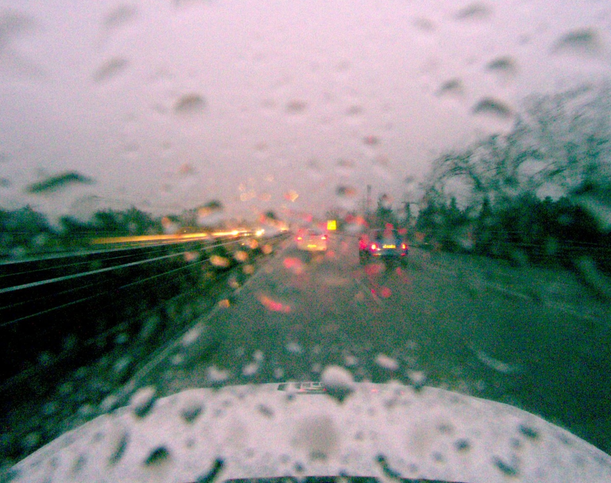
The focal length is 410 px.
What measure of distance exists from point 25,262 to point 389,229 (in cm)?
1198

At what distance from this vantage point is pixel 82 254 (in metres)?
7.78

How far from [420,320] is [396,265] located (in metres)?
8.75

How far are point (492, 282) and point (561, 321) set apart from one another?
454 cm

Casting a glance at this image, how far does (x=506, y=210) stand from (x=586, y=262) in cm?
1044

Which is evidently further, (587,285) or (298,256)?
(298,256)

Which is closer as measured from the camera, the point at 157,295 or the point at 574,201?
the point at 157,295

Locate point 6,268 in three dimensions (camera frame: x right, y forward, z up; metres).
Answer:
(-4.19, 5.78, -0.37)

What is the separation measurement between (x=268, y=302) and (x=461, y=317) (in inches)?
147

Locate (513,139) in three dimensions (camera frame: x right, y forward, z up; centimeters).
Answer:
(1688, 3319, 817)

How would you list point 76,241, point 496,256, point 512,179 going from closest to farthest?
1. point 496,256
2. point 76,241
3. point 512,179

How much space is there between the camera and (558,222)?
2402 centimetres

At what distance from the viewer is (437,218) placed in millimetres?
15165

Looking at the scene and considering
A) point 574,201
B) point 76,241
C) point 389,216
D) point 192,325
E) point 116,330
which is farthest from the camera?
point 76,241

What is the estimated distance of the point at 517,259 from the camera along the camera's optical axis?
62.4 feet

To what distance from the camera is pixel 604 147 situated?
24.0m

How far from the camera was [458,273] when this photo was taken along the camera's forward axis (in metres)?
13.3

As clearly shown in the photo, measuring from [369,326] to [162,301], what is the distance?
4.14m

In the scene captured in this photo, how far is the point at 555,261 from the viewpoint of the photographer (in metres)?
17.1

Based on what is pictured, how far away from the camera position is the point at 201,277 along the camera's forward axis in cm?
1175

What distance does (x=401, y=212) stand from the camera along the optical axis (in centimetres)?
1544

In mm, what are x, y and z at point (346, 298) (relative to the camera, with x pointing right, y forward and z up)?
(874, 8875, -1197)

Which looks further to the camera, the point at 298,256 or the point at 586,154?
the point at 586,154
